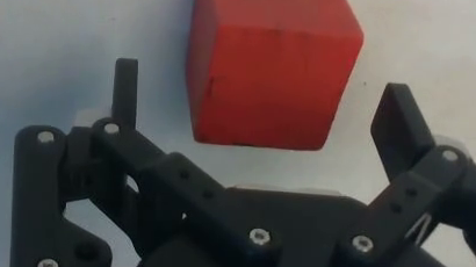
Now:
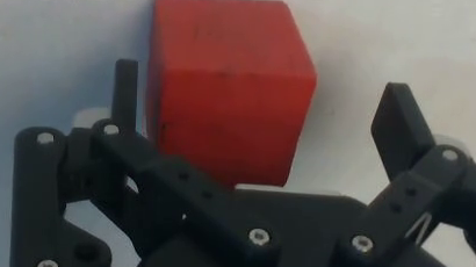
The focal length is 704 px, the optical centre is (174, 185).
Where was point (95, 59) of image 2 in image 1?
[140, 20]
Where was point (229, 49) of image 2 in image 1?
[278, 8]
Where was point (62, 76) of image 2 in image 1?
[106, 35]
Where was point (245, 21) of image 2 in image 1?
out of view
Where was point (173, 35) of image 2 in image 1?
out of view
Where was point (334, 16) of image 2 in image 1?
out of view
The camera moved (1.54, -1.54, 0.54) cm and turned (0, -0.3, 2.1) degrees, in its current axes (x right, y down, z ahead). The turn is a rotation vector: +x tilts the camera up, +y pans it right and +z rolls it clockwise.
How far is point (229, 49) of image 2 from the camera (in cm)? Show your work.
Match in image 1: (278, 8)
Lens distortion: small
With the camera's turn undone = (278, 8) rotated by (0, 0.3, -2.1) degrees = (275, 4)
Disparity in x = 275 - 229 = 46 px
Pixels from centre = 275 - 174 = 101 px
Depth = (focal length * move right - pixels from centre * move ahead) / disparity = (704 * 1.54 - 101 * 0.54) / 46 = (1084.16 - 54.54) / 46 = 1029.62 / 46 = 22.4 cm
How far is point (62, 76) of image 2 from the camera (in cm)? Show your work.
Match in image 1: (106, 35)
Lens distortion: small
With the camera's turn undone = (106, 35) rotated by (0, 0.3, -2.1) degrees = (104, 38)
Disparity in x = 104 - 62 = 42 px
Pixels from centre = 104 - 174 = -70 px
Depth = (focal length * move right - pixels from centre * move ahead) / disparity = (704 * 1.54 - (-70) * 0.54) / 42 = (1084.16 - (-37.8)) / 42 = 1121.96 / 42 = 26.7 cm
